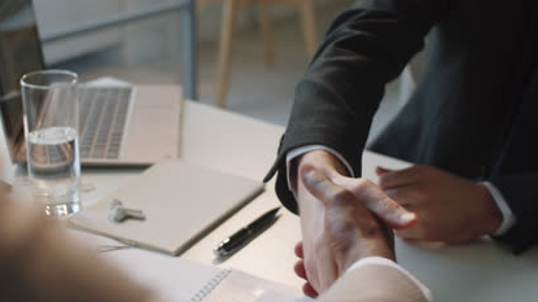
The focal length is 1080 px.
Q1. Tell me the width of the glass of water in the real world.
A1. 0.06 m

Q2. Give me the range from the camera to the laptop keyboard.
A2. 1.53 m

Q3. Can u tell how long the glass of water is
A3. 0.18 m

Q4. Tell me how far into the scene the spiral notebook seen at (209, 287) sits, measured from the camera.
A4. 1.16 m

